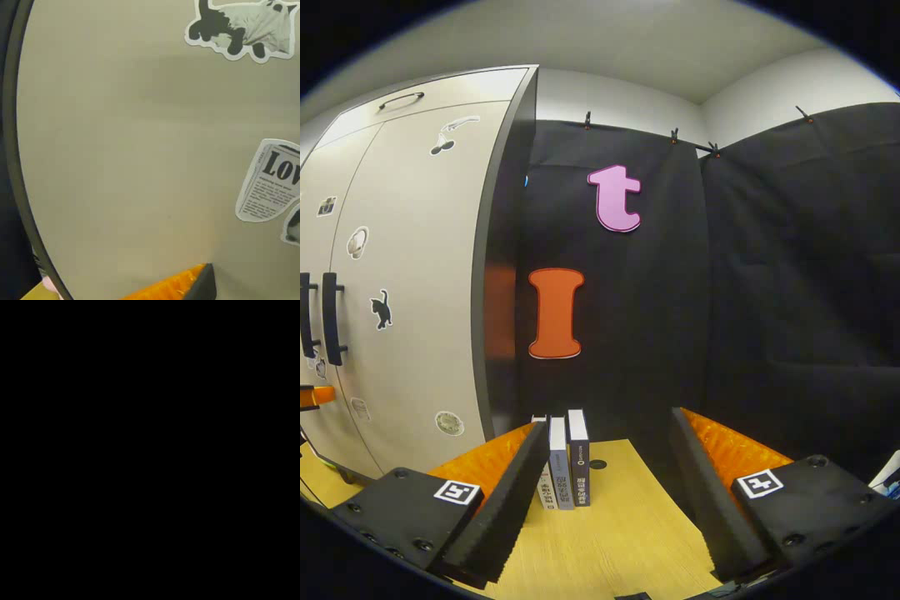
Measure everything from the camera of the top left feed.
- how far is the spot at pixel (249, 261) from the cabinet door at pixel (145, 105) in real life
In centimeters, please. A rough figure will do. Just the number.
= 11
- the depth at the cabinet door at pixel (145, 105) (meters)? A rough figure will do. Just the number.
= 0.14
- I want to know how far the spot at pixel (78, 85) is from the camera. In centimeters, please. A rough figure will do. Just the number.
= 15
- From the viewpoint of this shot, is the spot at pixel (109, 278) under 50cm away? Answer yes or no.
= yes
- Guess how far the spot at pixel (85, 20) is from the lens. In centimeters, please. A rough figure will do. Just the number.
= 14
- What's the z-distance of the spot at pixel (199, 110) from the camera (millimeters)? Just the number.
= 125
